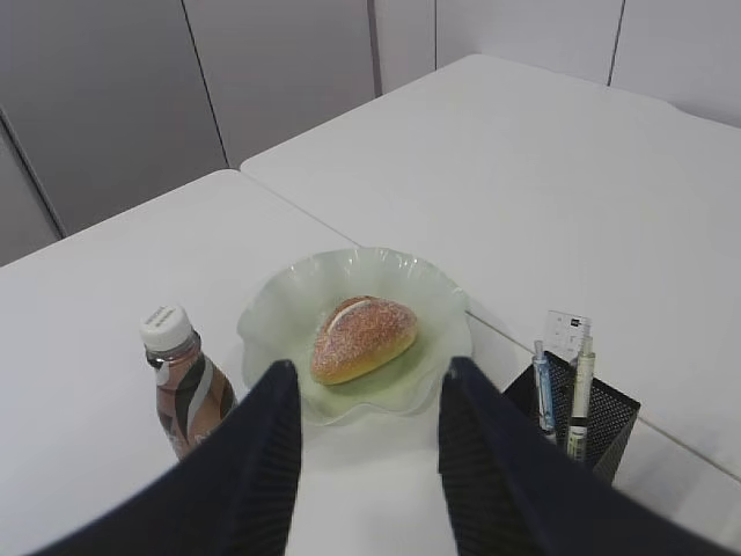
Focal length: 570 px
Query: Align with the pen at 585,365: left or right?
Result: I'm going with right.
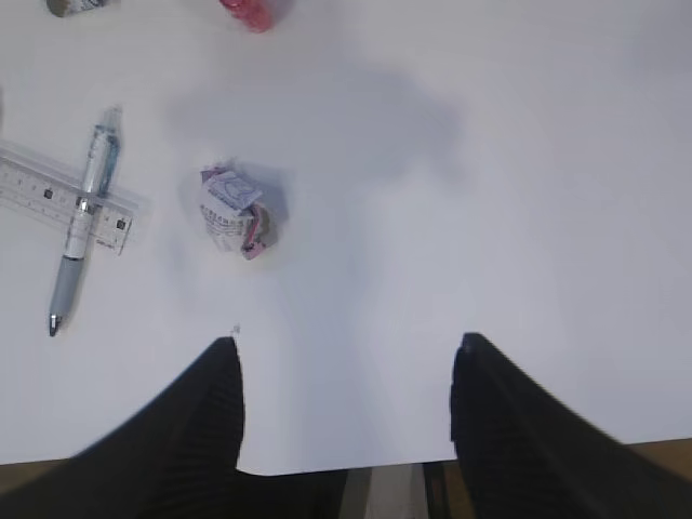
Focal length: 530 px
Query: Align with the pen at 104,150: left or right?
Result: I'm going with left.
